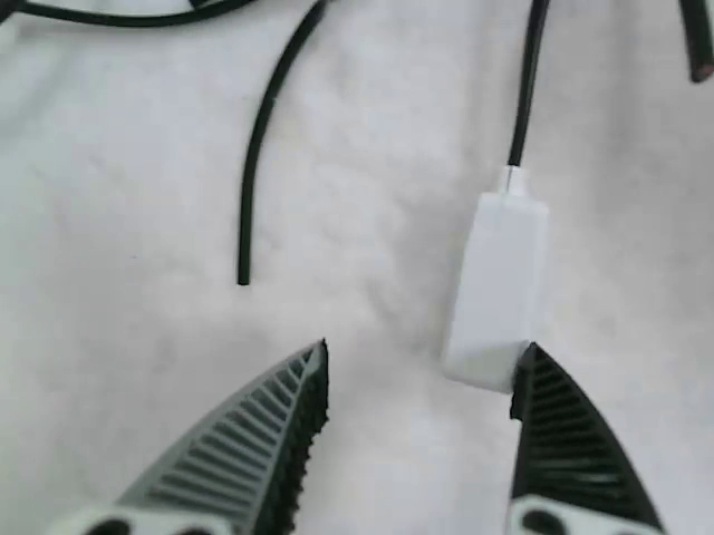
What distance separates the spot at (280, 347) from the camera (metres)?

0.152 m from the camera.

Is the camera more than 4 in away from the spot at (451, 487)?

yes

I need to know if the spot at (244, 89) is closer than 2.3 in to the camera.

no

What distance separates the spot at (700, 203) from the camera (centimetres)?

The spot at (700, 203) sits about 13.0 cm away.

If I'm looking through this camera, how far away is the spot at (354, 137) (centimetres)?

That's 13.7 cm.

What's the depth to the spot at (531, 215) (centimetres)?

Looks like 13.4 cm.

